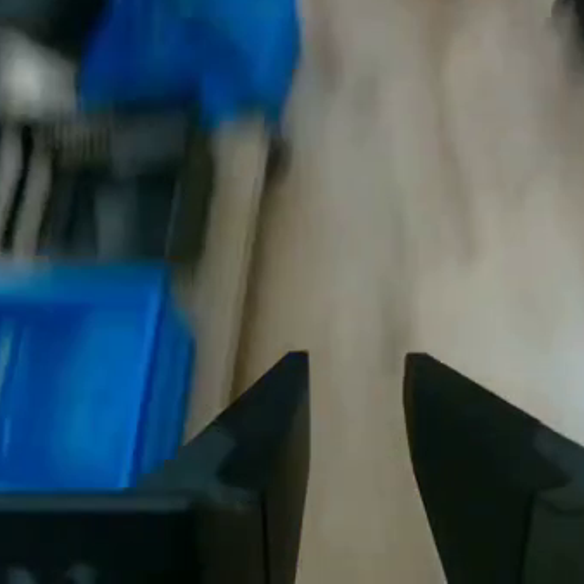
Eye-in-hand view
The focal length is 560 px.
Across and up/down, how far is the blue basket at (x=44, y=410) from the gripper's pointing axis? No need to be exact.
left by 18 centimetres, down by 14 centimetres
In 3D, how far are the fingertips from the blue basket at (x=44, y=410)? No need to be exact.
31 centimetres
